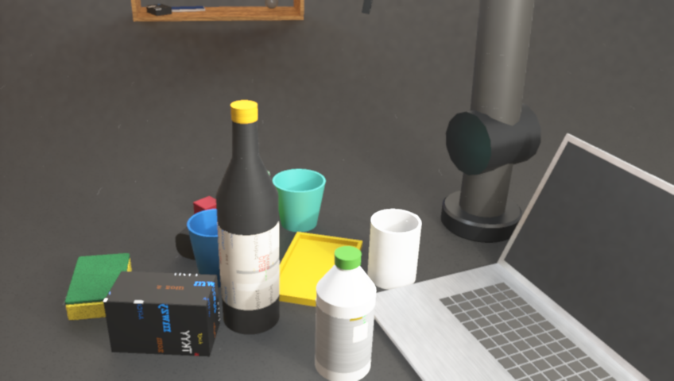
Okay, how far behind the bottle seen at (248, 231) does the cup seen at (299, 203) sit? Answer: About 0.272 m
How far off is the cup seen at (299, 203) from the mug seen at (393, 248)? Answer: About 0.205 m
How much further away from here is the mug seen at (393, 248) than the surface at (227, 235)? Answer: About 0.128 m
